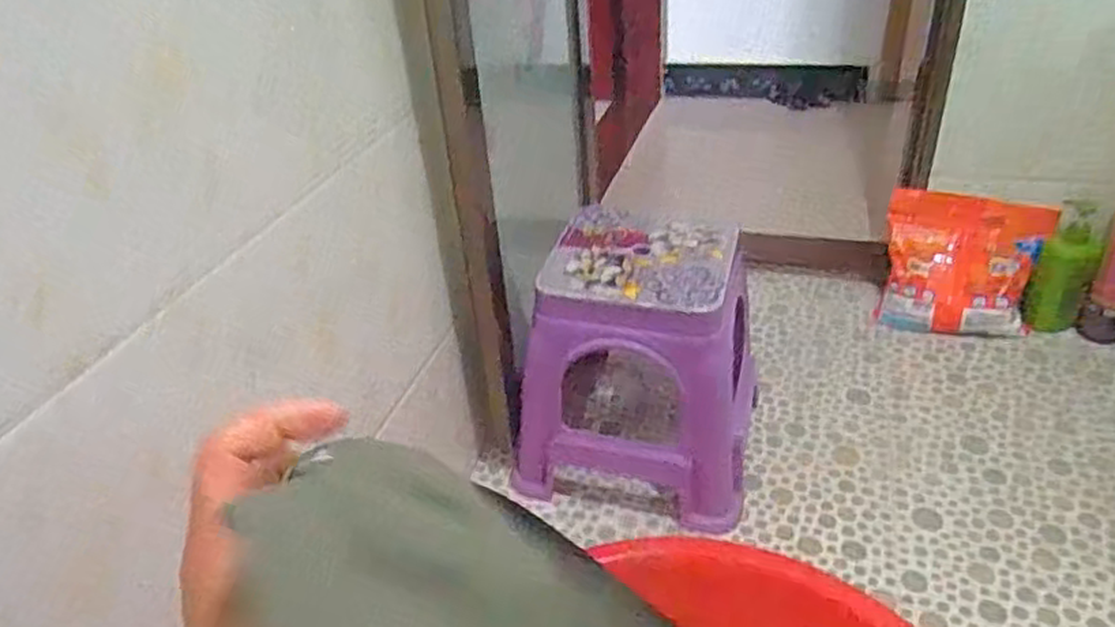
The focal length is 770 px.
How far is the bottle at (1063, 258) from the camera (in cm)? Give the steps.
Endpoints: (1092, 202), (1039, 332)
Physical span ≈ 23.5 cm
Span in the image = √((1092 − 1039)² + (332 − 202)²) = 140 px
Depth = focal length × physical span ÷ span in the image = 770 × 23.5 ÷ 140 = 129.2 cm
